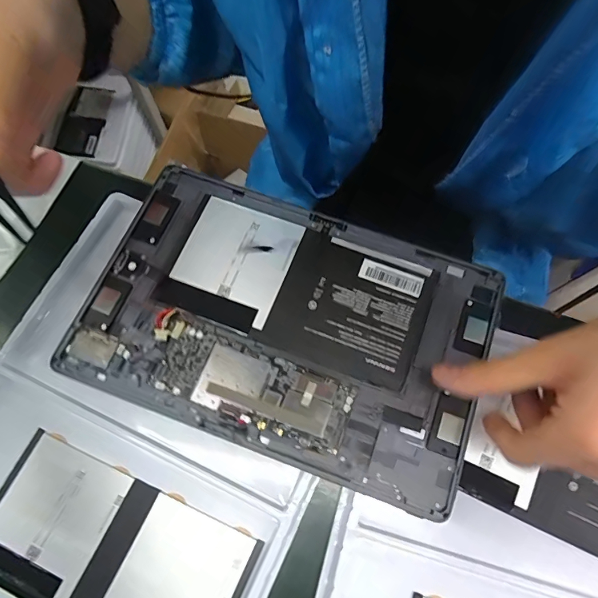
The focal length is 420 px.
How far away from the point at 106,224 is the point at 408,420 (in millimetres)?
275

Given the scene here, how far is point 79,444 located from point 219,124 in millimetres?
879

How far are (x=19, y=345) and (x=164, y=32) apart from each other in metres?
0.244

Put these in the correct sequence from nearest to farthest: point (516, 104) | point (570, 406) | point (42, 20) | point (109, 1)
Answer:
point (570, 406) → point (42, 20) → point (516, 104) → point (109, 1)

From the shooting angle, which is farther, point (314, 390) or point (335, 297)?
point (335, 297)

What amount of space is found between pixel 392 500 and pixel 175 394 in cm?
14.4

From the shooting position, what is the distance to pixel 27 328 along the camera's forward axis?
307mm

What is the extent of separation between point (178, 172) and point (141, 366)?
0.486 ft

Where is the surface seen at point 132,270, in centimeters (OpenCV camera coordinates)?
(-11.4, -1.8, 29.1)

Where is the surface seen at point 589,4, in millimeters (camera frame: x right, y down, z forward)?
(124, -124, 191)

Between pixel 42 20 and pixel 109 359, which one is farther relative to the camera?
pixel 109 359

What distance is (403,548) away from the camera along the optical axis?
0.832ft

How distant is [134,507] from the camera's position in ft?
0.872

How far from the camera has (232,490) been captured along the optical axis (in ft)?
0.885

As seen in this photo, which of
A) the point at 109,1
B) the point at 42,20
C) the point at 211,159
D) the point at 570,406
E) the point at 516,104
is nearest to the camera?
the point at 570,406

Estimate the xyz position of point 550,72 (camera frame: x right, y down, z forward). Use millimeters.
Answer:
(124, -110, 217)

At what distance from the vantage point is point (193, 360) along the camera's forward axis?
0.265 m

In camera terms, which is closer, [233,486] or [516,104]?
[516,104]

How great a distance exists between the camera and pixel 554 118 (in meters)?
0.224

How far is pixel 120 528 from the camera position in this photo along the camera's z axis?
0.856 feet

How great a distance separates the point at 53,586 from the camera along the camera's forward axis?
0.816 feet

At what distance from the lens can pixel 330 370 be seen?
0.262 metres
